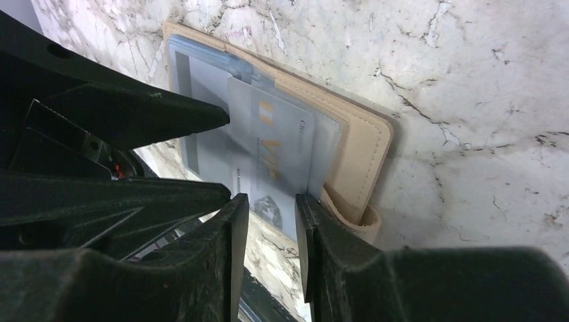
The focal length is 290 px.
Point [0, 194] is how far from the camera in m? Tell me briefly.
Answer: It's roughly 0.095 meters from the lens.
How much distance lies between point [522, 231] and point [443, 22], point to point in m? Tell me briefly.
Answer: ~0.067 meters
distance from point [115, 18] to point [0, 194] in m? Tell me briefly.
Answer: Roughly 0.213 meters in a straight line.
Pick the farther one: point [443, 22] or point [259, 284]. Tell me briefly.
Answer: Point [259, 284] is deeper.
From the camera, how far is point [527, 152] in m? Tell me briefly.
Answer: It's roughly 0.080 meters from the lens.
